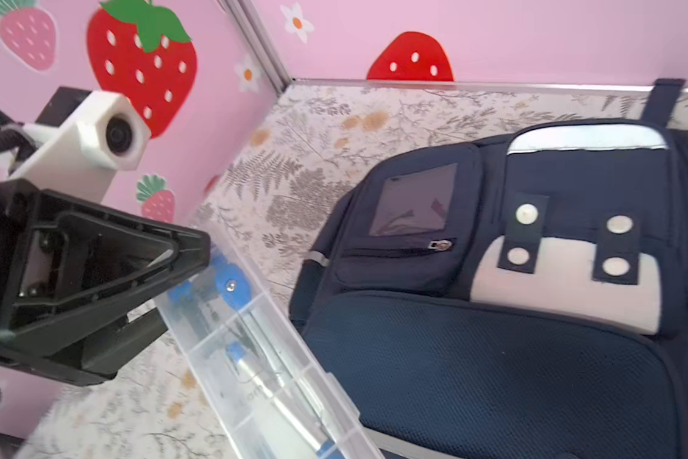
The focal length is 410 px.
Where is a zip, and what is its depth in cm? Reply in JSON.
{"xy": [439, 245], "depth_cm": 34.5}
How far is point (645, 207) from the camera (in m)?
0.295
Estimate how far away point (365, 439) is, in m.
0.144
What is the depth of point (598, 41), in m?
0.443
